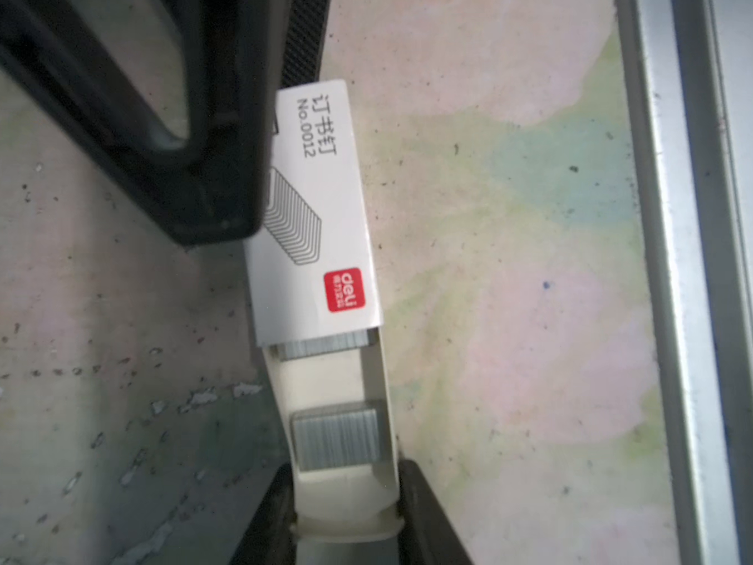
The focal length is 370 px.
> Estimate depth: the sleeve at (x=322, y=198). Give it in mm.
Approx. 85 mm.
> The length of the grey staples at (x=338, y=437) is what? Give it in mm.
Approx. 23 mm.
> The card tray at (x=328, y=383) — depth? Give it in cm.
Approx. 9.2 cm.
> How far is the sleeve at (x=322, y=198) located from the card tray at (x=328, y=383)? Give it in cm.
Approx. 4.2 cm.
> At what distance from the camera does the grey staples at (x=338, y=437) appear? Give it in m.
Approx. 0.088 m.
